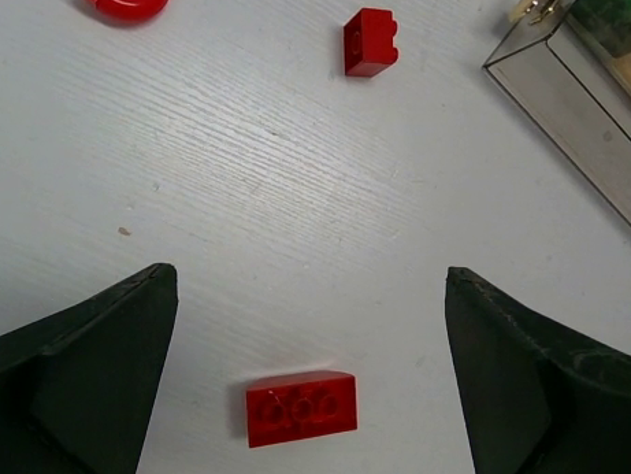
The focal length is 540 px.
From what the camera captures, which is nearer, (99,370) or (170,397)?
(99,370)

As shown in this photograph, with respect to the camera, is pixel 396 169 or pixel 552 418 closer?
pixel 552 418

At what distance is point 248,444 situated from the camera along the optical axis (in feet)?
1.052

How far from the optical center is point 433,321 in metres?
0.354

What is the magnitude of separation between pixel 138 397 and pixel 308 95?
0.239 meters

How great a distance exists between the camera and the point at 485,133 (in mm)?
362

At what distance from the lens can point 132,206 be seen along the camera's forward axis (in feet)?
0.979

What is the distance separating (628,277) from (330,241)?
9.49 inches

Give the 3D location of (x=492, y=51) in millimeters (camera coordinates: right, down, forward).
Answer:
(122, -128, 362)

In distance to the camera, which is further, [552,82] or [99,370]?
[552,82]

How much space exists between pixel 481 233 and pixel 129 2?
0.846 feet

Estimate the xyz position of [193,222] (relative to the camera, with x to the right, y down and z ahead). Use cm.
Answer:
(-6.9, -0.8, 30.8)

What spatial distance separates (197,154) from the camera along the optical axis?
0.308 metres

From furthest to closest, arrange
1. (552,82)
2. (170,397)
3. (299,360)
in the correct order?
1. (552,82)
2. (299,360)
3. (170,397)

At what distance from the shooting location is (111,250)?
0.296 meters

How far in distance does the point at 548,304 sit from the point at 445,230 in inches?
3.89

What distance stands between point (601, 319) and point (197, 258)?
297mm

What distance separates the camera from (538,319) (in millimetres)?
102

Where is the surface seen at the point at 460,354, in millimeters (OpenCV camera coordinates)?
(35, 28, 131)

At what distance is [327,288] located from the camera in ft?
1.090

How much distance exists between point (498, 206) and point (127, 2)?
26.3cm

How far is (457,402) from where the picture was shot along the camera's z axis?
361 millimetres

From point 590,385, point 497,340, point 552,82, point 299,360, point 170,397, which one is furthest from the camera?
point 552,82
